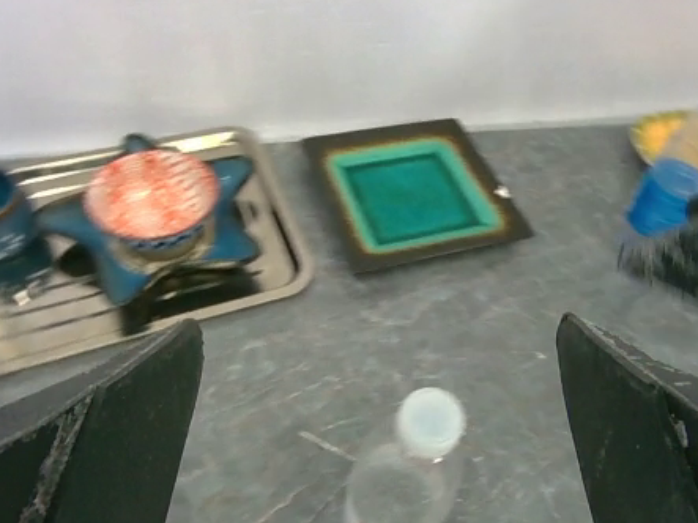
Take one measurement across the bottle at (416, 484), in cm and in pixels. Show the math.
Actual size: about 6.3 cm
Edges: (355, 464), (454, 497)
Size in pixels = sqrt((454 - 355)^2 + (497 - 464)^2) = 104 px
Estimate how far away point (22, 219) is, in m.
0.576
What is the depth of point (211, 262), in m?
0.589
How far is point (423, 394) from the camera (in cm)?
30.7
